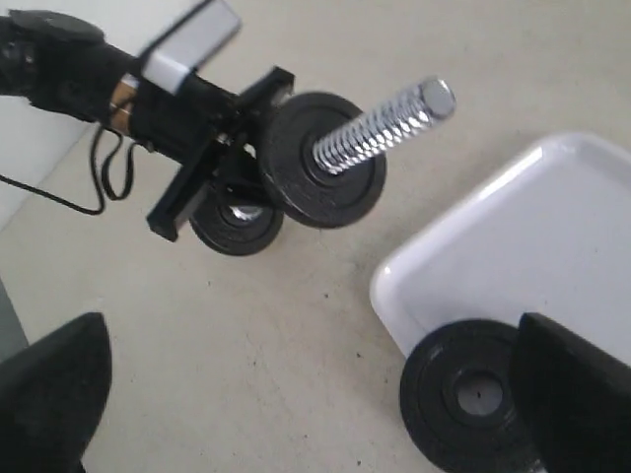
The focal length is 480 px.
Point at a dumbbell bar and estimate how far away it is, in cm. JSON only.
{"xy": [380, 129], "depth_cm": 24.8}
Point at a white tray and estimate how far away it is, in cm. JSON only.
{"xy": [562, 236], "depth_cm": 32.4}
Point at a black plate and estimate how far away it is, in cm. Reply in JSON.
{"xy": [471, 400], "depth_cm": 28.6}
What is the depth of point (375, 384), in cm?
33.8
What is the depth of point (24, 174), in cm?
85.7
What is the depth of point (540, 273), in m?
0.32
